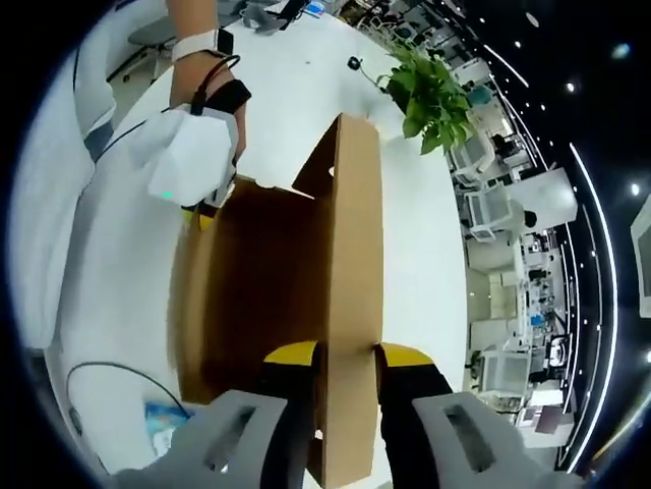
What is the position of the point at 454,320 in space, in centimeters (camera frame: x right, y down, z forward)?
(42.0, 26.4, 67.8)

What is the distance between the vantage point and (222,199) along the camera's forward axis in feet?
0.736

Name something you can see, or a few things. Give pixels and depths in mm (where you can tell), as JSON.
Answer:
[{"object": "tall upright cardboard panel", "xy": [357, 234]}, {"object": "green potted plant", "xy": [426, 86], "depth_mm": 418}, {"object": "shoe box", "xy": [265, 296], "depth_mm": 316}]

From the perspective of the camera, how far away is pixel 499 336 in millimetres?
2012

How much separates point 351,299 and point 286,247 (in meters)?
0.254

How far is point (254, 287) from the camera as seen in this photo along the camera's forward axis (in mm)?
312

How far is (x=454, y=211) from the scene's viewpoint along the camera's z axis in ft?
2.838

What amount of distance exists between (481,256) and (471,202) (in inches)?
33.14

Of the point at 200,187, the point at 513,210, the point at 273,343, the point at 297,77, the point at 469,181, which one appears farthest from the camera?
the point at 469,181

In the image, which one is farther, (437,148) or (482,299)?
(482,299)

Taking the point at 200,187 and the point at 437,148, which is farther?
the point at 437,148

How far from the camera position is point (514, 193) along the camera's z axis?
3951 mm

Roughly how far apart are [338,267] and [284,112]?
0.467 meters

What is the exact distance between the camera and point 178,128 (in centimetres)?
9.9

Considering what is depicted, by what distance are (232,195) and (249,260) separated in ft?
0.344

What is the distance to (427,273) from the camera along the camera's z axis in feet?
2.022

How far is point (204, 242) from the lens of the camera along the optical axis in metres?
0.281

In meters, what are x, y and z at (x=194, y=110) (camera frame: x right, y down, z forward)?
(-0.108, -0.103, 0.108)
